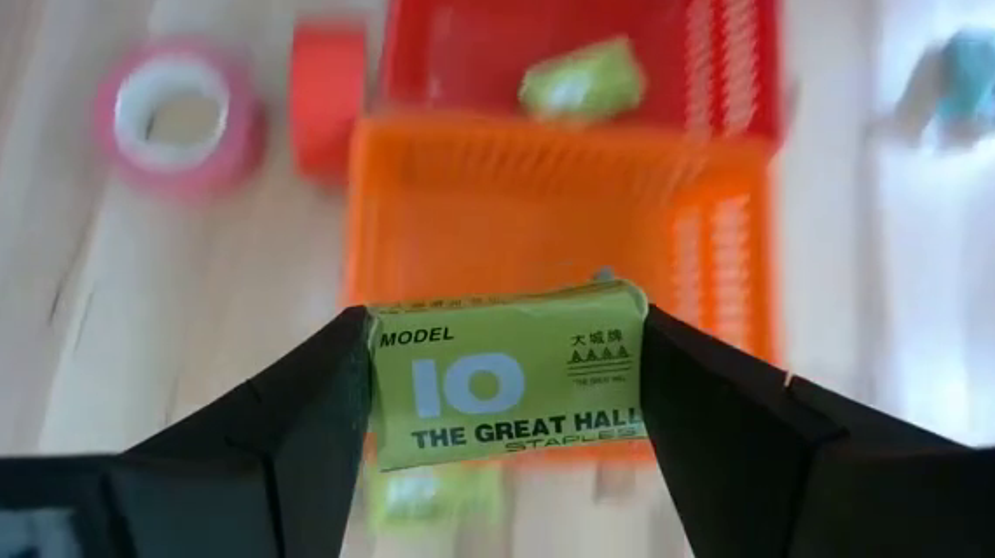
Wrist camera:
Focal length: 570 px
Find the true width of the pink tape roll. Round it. 6 cm.
